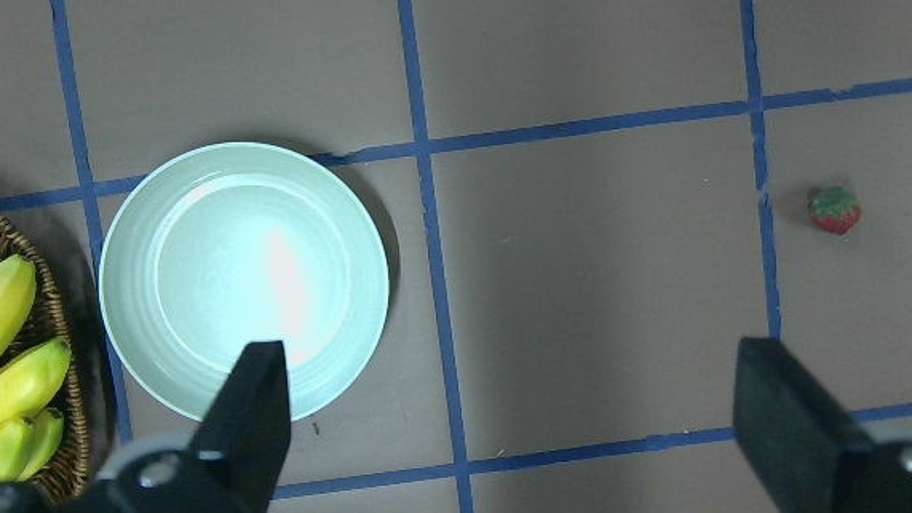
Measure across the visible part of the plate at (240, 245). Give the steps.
True size ≈ 19.3 cm
Edges: (99, 281), (387, 281)
Size in pixels = 387 - 99 = 288 px
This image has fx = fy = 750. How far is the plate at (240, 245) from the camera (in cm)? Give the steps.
Depth = focal length × true size / size in pixels = 750 × 19.3 / 288 = 50.3 cm
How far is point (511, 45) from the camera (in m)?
0.519
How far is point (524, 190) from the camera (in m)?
0.528
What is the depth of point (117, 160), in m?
0.520
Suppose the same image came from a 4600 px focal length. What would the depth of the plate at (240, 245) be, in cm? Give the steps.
Depth = focal length × true size / size in pixels = 4600 × 19.3 / 288 = 308.3 cm
